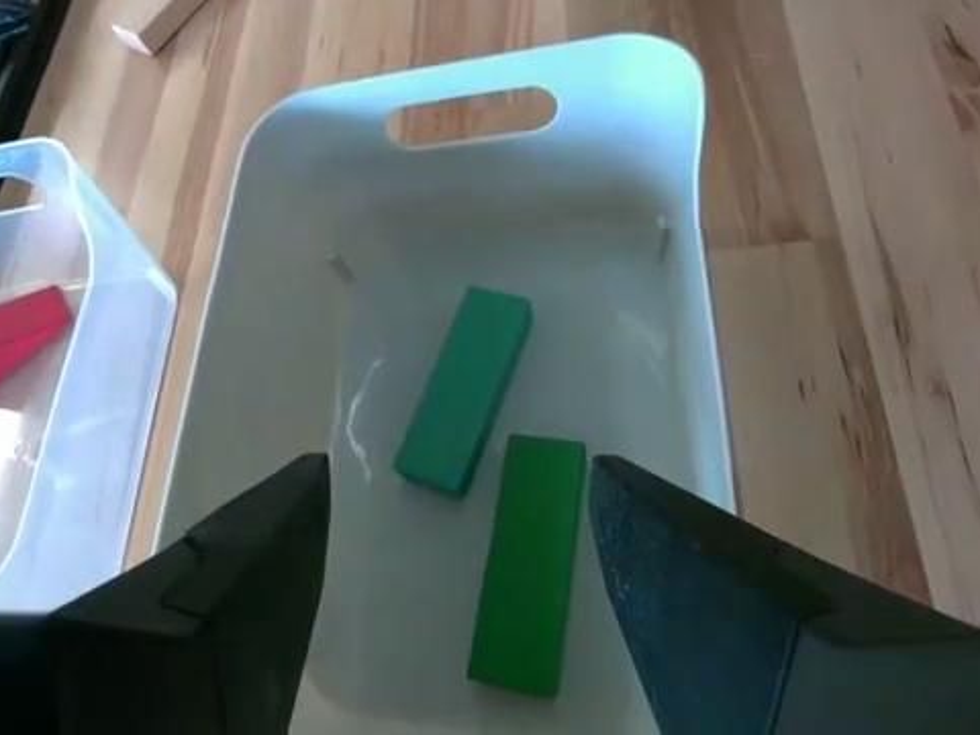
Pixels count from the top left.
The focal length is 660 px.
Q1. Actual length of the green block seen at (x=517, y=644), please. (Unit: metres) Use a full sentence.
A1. The overall length of the green block seen at (x=517, y=644) works out to 0.075 meters.

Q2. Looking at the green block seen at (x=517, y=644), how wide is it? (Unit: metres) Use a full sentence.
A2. The real width of the green block seen at (x=517, y=644) is roughly 0.026 meters.

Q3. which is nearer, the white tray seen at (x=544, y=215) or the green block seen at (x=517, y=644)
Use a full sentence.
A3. Depth-wise, of the white tray seen at (x=544, y=215) and the green block seen at (x=517, y=644), the nearer is the green block.

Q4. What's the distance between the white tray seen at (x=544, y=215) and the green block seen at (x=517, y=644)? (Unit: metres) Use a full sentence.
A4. In the real scene, the white tray seen at (x=544, y=215) and the green block seen at (x=517, y=644) are separated by 0.155 meters, point to point.

